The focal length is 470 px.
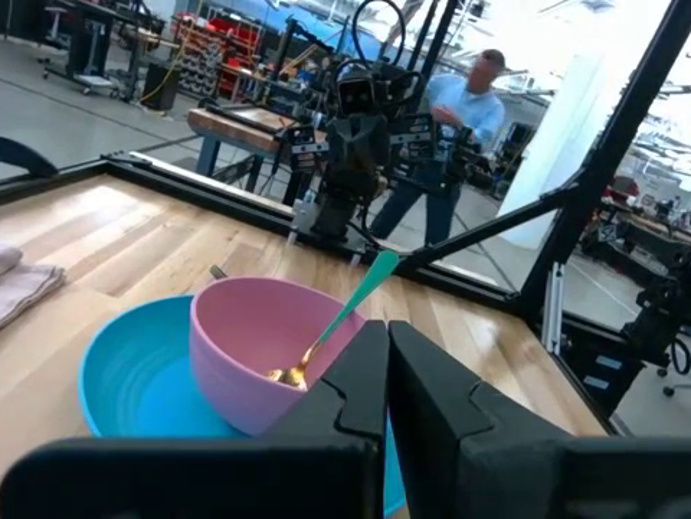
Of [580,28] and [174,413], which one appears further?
[580,28]

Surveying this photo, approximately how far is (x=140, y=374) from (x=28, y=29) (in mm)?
5384

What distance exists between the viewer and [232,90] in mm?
4142

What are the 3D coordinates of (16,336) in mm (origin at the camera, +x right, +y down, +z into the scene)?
(-247, 58, 350)

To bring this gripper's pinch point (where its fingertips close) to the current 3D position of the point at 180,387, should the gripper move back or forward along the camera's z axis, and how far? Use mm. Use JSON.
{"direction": "forward", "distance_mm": 251}

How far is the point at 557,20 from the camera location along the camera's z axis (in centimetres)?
399.6

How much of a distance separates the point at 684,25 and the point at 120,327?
2.619 feet

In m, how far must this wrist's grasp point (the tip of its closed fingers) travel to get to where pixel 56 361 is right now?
0.326

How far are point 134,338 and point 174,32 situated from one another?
4546mm

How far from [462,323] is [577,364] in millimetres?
277

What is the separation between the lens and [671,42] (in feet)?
2.121

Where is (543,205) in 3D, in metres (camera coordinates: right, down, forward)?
(0.320, -0.087, 0.748)

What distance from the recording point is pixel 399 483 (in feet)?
0.985

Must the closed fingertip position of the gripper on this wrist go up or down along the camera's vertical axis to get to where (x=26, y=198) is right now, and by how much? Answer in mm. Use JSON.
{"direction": "up", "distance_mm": 94}

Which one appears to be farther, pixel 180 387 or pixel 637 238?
pixel 637 238

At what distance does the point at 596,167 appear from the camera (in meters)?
0.711

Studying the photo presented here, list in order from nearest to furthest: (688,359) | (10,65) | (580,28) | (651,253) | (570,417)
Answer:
1. (570,417)
2. (688,359)
3. (651,253)
4. (580,28)
5. (10,65)

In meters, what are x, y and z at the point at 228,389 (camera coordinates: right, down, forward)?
(-0.073, 0.081, 0.289)

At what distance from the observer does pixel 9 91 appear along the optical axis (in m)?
3.848

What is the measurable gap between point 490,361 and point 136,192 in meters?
0.571

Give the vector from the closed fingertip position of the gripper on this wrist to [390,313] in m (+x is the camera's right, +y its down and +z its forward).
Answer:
(0.050, 0.053, 0.525)

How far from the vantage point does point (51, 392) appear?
1.026 feet

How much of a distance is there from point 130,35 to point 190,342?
4.976 metres

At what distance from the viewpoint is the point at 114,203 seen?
650 mm

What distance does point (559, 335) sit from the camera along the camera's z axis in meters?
0.722

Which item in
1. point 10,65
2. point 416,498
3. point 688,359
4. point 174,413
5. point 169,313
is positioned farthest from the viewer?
point 10,65

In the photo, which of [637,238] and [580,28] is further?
[580,28]
